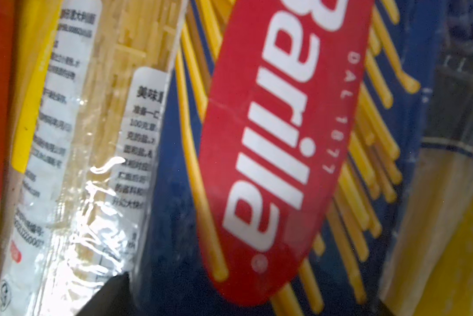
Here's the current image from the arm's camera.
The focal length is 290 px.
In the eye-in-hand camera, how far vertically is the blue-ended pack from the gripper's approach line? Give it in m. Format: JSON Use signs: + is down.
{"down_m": -0.065}
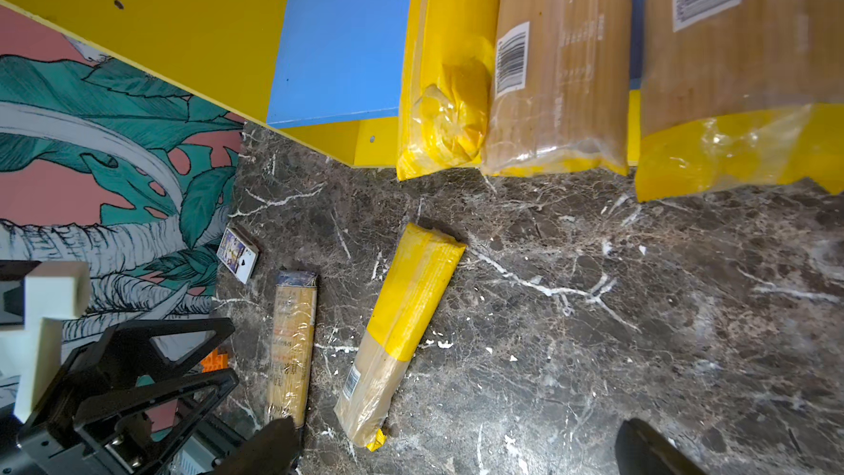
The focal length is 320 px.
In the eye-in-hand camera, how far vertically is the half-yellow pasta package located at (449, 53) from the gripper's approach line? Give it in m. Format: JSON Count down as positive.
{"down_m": -0.102}
